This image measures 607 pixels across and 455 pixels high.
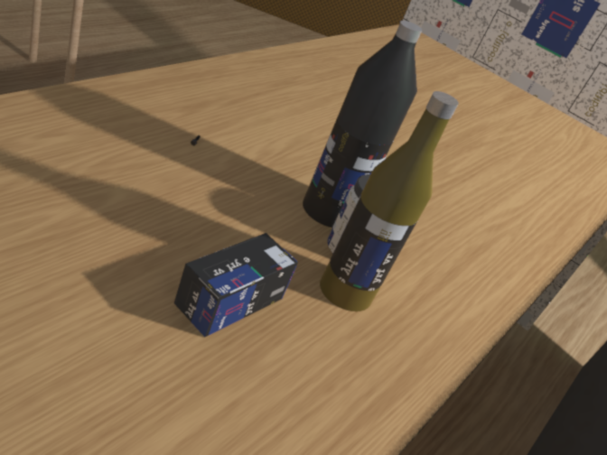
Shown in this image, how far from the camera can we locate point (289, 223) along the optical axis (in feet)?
3.148

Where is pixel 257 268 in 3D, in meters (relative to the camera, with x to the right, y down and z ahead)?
(-0.054, 0.048, 0.752)

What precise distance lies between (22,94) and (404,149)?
62.6cm

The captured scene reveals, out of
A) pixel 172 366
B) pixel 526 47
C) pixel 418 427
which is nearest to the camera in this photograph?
pixel 172 366

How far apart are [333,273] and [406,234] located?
11.2 centimetres

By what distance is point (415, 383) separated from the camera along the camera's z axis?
79.0 cm

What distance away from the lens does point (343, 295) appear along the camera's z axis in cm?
83.8

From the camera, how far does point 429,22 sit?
1.890 m

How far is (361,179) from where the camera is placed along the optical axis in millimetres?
891

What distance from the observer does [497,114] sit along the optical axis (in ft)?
5.209

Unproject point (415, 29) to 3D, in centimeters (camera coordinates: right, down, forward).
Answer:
(14.4, -25.5, 83.7)

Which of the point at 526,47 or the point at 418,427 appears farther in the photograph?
the point at 526,47

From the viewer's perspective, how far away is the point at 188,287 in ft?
2.385

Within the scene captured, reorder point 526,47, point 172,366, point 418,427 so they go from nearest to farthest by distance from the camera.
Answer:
point 172,366, point 418,427, point 526,47

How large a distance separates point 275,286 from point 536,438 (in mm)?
1177

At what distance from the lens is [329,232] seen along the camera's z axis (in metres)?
0.975

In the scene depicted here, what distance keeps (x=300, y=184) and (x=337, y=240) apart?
171mm

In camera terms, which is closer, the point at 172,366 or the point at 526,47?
the point at 172,366

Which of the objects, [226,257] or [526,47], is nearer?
[226,257]

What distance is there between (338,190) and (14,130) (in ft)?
1.581

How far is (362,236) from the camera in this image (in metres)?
0.787

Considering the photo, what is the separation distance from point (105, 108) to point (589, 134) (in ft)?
4.054

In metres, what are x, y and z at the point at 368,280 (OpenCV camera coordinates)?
(0.081, 0.067, 0.819)
